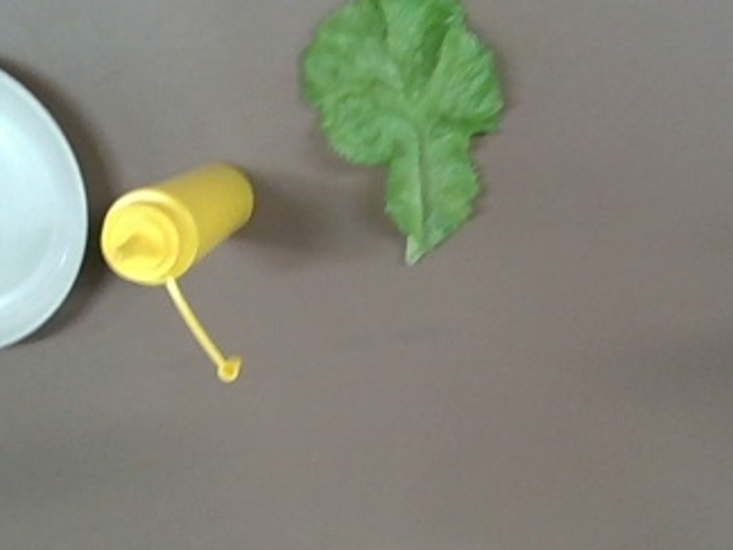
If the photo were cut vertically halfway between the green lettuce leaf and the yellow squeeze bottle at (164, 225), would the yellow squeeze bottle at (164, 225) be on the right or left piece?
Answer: Left.
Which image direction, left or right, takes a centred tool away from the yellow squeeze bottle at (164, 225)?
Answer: Right.
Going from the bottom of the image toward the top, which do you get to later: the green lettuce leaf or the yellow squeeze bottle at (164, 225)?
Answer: The green lettuce leaf.
